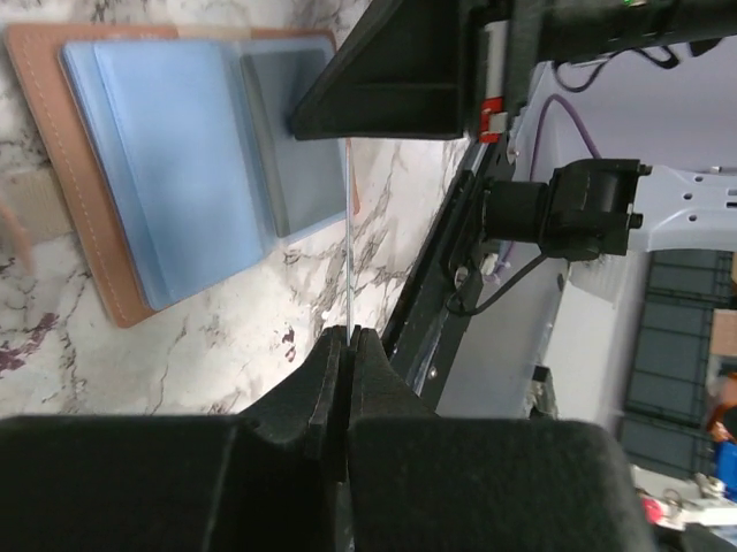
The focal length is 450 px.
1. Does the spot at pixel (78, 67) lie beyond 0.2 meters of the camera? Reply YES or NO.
NO
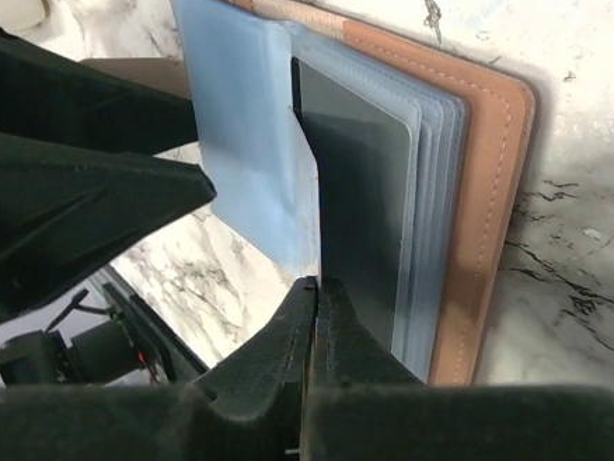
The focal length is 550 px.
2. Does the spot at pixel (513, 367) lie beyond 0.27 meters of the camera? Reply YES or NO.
NO
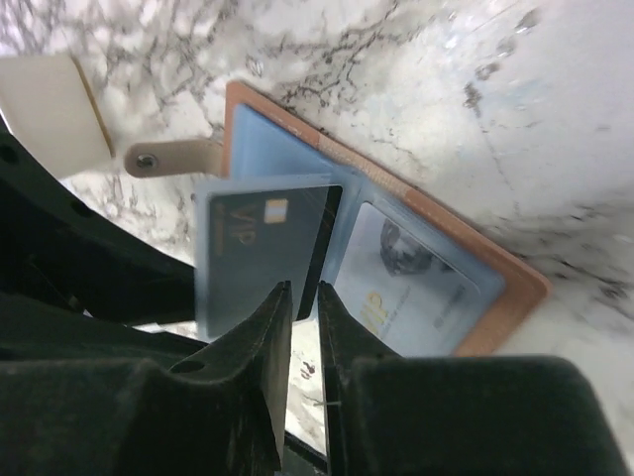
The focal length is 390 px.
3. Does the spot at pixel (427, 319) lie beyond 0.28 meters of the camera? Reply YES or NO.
NO
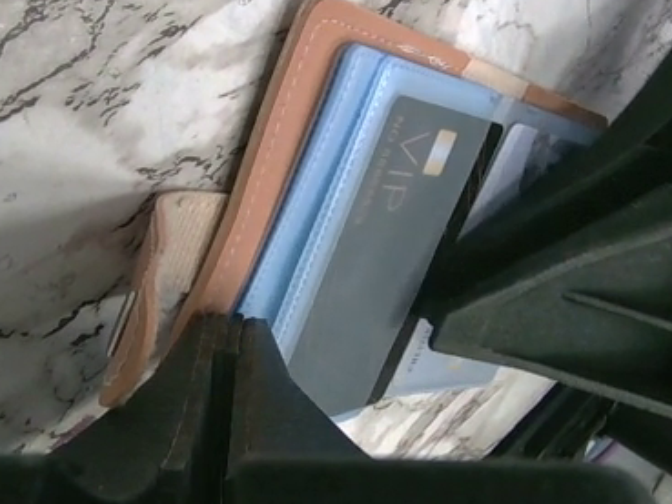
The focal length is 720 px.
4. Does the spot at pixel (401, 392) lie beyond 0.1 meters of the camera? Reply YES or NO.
YES
